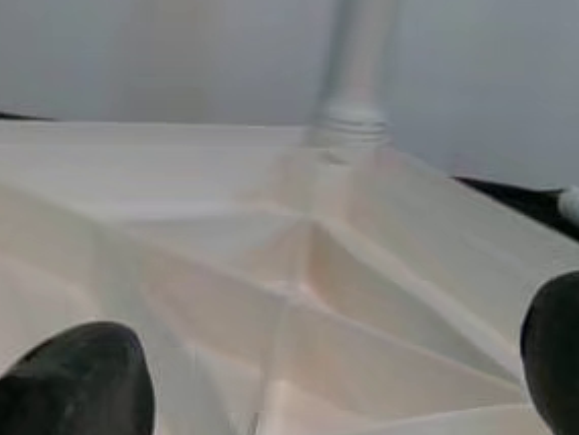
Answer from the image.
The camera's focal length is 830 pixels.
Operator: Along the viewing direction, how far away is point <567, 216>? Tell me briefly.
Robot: From the viewpoint of this photo, point <567, 216> is 541 mm away.
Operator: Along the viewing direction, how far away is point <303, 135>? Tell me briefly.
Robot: From the viewpoint of this photo, point <303, 135> is 472 mm away.
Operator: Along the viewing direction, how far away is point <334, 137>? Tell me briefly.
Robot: From the viewpoint of this photo, point <334, 137> is 464 mm away.
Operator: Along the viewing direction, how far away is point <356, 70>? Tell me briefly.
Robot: From the viewpoint of this photo, point <356, 70> is 458 mm away.
